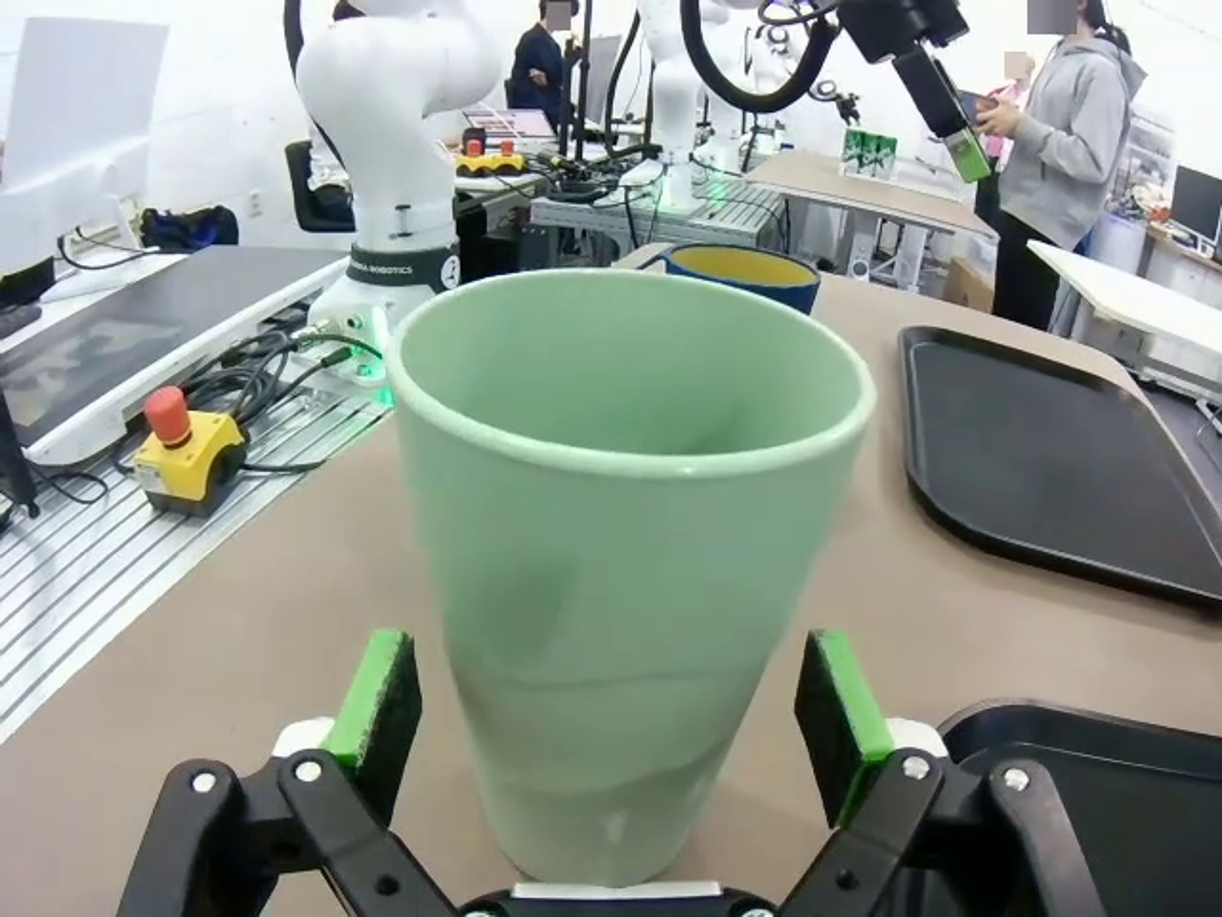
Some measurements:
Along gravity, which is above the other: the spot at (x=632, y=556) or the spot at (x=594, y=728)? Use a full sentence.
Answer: The one that's higher is the spot at (x=632, y=556).
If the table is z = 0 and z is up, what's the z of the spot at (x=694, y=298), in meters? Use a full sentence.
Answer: Relative to the table, the height of the spot at (x=694, y=298) is 0.156 m.
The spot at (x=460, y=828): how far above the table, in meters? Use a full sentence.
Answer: The spot at (x=460, y=828) is 0.000 m above the table.
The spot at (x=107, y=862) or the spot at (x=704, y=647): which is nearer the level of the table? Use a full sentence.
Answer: The one that's lower is the spot at (x=107, y=862).
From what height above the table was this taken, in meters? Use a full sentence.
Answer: The lens's height over the table is 0.204 m.
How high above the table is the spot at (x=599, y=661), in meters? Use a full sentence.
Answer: The spot at (x=599, y=661) is 0.120 m above the table.
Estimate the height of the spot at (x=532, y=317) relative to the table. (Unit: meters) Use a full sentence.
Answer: The spot at (x=532, y=317) is 0.151 m above the table.
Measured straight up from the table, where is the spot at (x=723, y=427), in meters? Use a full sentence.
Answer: Measured up from the table, the spot at (x=723, y=427) is at 0.129 m.
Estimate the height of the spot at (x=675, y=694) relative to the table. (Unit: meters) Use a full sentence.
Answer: The spot at (x=675, y=694) is 0.110 m above the table.
